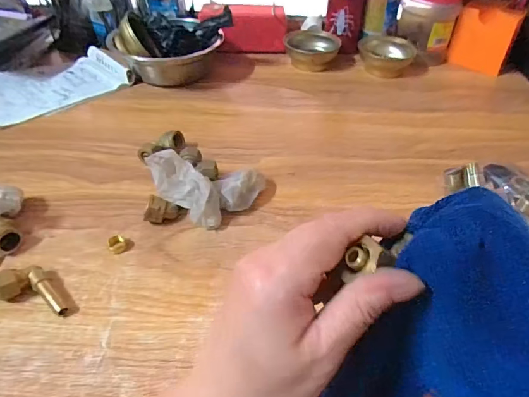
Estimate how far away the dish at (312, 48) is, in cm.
68.1
